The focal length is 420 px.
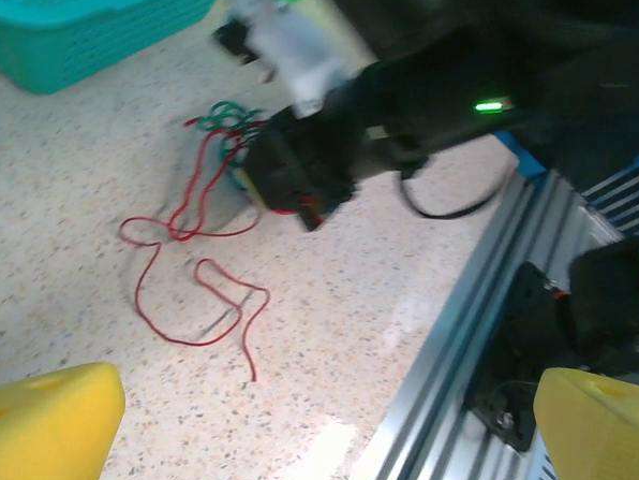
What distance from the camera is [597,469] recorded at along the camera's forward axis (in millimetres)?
74

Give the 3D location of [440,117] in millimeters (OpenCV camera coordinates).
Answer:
(55, -55, 188)

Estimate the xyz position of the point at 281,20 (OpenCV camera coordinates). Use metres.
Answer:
(-0.021, -0.119, 0.224)

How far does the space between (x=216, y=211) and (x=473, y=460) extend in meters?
0.286

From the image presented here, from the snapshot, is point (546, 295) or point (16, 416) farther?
point (546, 295)

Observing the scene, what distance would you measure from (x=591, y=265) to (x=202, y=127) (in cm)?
34.1

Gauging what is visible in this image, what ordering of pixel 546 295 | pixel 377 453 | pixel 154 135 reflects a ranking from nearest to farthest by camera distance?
1. pixel 377 453
2. pixel 154 135
3. pixel 546 295

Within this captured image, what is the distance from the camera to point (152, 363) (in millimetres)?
265

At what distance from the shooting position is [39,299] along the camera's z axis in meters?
0.253

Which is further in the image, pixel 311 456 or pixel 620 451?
pixel 311 456

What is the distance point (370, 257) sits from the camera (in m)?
0.380

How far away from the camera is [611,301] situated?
299mm

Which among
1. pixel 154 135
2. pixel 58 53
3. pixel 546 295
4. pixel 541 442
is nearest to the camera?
pixel 58 53

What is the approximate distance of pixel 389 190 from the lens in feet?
1.413

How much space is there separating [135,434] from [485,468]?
10.48 inches

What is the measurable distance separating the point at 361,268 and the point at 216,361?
5.88 inches

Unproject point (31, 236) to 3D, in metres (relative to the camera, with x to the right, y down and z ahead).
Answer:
(-0.185, -0.002, 0.267)

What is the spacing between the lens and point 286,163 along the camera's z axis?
22.3cm

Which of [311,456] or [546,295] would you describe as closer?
[311,456]

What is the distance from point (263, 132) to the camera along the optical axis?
0.225 metres

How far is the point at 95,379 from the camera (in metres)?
0.085

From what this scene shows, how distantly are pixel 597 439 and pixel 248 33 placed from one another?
229 millimetres

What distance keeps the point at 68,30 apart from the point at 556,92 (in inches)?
10.74
